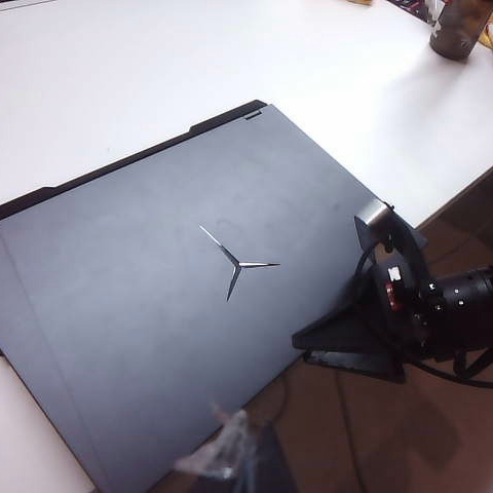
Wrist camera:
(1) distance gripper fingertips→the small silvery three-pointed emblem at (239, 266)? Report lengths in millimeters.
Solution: 324 mm
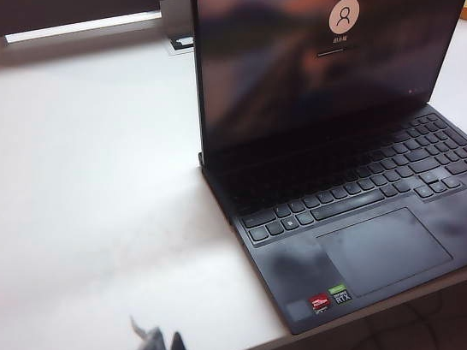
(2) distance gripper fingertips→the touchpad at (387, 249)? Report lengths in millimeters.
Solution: 383 mm
